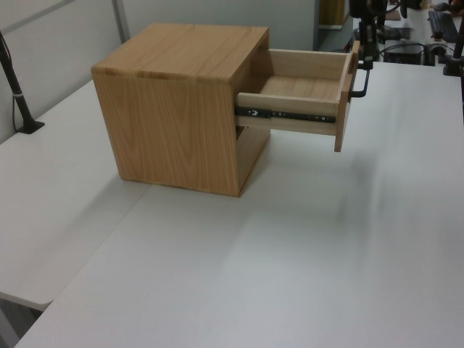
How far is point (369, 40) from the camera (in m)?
0.935
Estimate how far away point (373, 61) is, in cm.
101.5
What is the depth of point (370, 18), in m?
0.930
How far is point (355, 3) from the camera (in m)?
0.928
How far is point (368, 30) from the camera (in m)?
0.942
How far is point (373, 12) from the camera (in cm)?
92.3
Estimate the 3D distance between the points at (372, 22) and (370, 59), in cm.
9.4
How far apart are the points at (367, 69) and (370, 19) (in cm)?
12.8
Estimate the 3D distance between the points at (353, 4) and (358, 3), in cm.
1.4
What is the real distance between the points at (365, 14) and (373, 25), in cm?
2.8
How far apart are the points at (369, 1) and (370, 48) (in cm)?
9.6
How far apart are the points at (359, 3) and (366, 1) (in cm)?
1.3
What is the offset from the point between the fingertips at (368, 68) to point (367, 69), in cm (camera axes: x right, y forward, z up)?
-0.5, -0.5, -0.3
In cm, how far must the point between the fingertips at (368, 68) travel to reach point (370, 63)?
2.2
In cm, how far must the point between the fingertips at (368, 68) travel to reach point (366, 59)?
3.1
